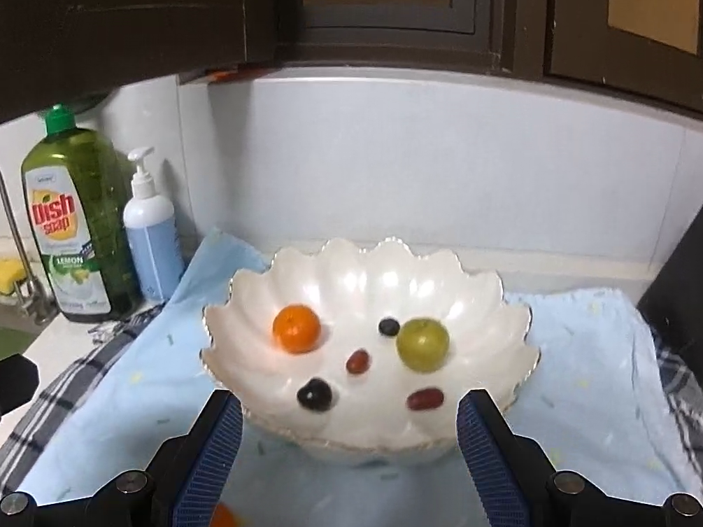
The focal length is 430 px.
Prompt: If the black knife block at (694, 301) were pushed straight away from the tap at (34, 301), which way would it move from the camera's view, left or right?
Response: right

Prompt: If the black knife block at (694, 301) and the tap at (34, 301) were packed into a tray keeping their left-to-right order from the photo, which end would the black knife block at (694, 301) go in, right or left?
Response: right

